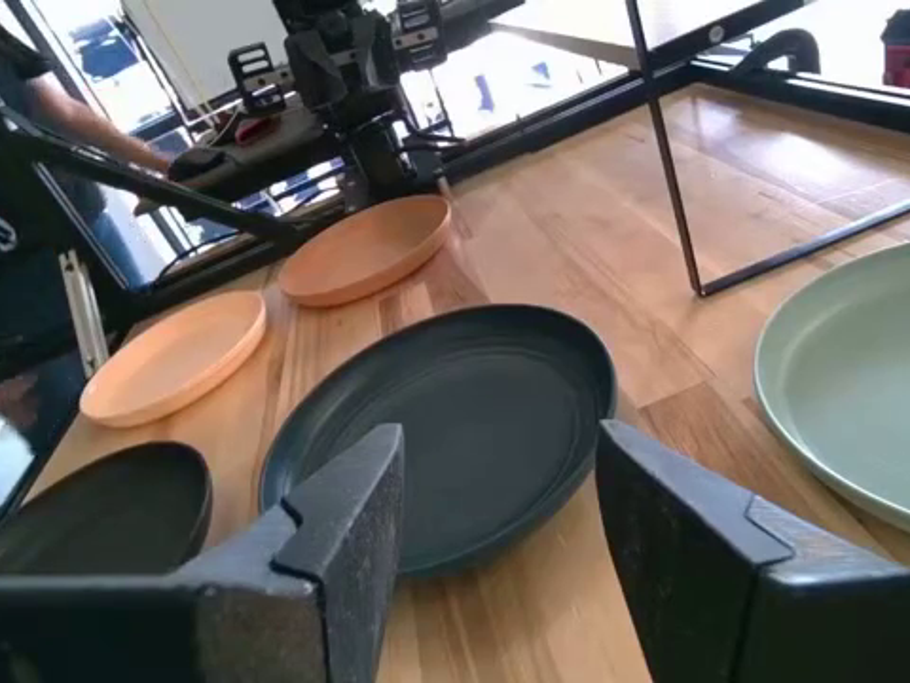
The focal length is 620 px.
Tool tip moves 100 mm along its heading. Still short of the dark plate at pixel (490, 378) afterwards? Answer yes or no.
Answer:
yes
If you want to line up with the pale green plate at pixel (897, 350), is it a left or a right move?
Answer:
right
fingertips to the pale green plate at pixel (897, 350), forward component along the gripper's pointing direction only (mm)? Leave out the unit.
Answer:
169
